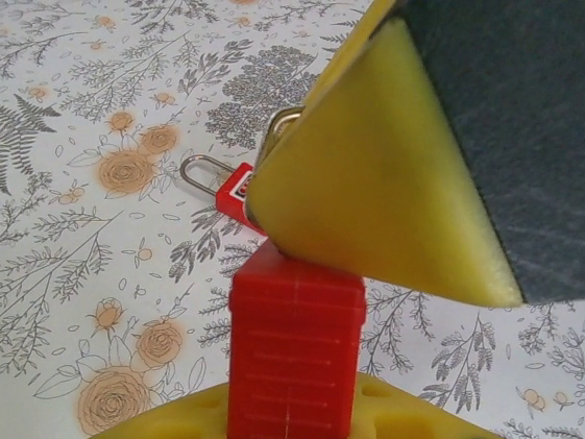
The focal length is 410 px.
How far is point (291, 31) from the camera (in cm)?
43.4
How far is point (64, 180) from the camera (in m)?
0.31
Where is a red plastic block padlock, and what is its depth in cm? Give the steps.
Location: (230, 195)
Opposite edges: (217, 209), (242, 163)
Span in the image = √((242 - 217)² + (209 - 163)²) = 52 px
Real span ≈ 3.9 cm
Depth = focal length · real span / span in the image = 410 · 3.9 / 52 = 30.8 cm
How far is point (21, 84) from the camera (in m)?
0.35
